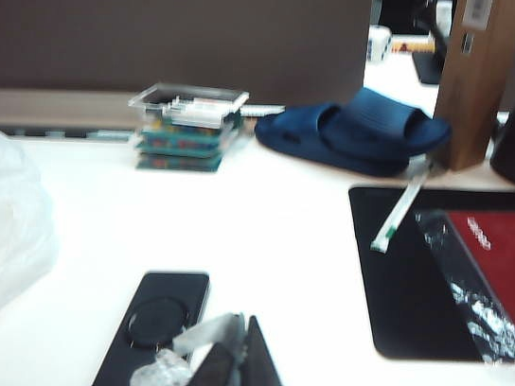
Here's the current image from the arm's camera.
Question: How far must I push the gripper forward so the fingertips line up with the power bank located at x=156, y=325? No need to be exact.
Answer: About 19cm

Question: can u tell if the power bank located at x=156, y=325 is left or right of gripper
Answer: Left

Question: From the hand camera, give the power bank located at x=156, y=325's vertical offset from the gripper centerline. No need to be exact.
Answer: 25cm down

